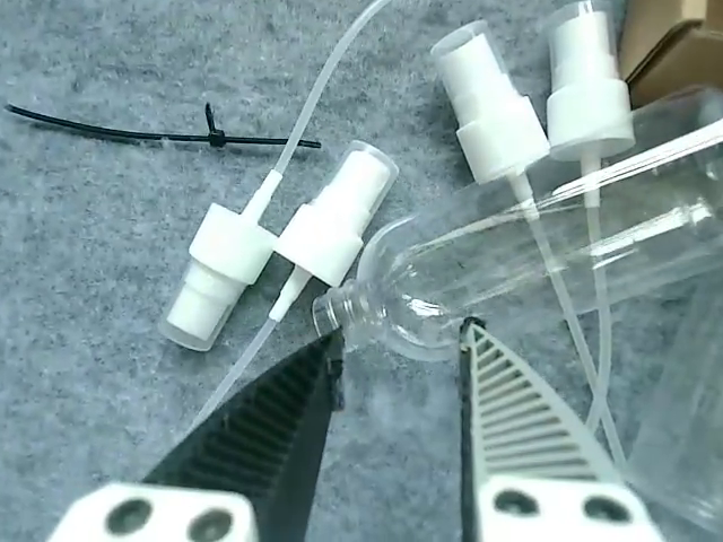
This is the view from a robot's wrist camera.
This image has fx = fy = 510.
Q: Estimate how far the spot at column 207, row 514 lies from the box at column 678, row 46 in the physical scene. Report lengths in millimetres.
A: The box at column 678, row 46 and the spot at column 207, row 514 sit about 144 mm from each other.
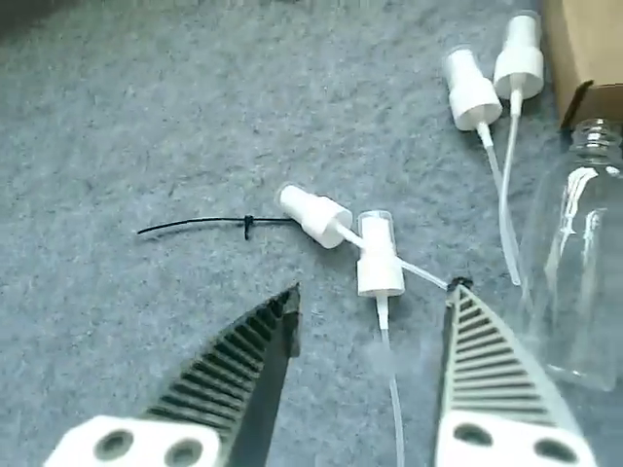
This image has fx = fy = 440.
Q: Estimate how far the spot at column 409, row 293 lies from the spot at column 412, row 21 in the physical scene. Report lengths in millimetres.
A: The spot at column 412, row 21 and the spot at column 409, row 293 sit about 159 mm from each other.
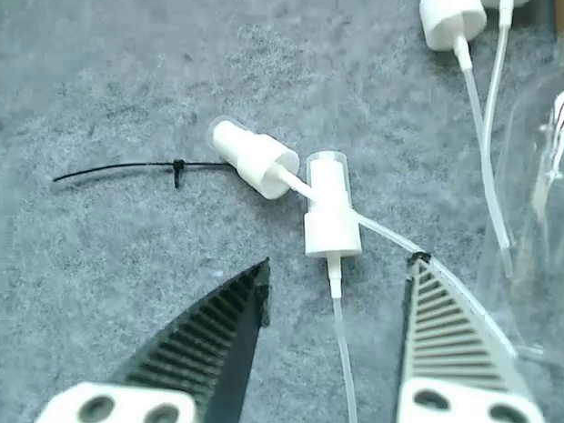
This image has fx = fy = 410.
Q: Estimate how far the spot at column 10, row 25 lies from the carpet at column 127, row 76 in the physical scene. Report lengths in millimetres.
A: The carpet at column 127, row 76 and the spot at column 10, row 25 sit about 108 mm from each other.
